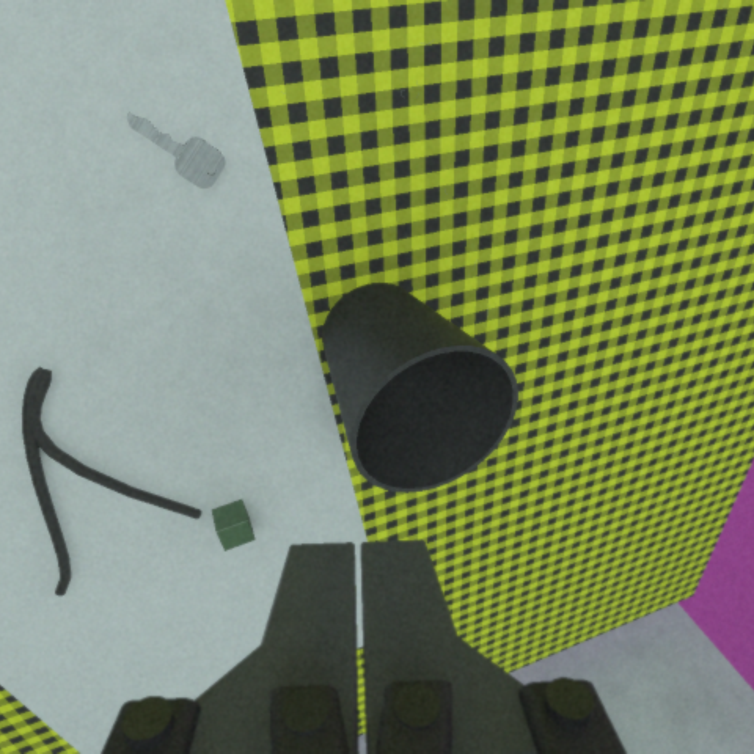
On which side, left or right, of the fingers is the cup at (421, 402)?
Right.
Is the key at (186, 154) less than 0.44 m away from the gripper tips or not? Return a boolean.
True
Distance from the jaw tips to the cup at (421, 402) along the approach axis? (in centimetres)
25.3 cm.
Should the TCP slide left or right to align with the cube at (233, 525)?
Left.
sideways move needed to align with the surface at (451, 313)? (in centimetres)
6.4 cm to the right.
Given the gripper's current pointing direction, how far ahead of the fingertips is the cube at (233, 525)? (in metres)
0.252 m.
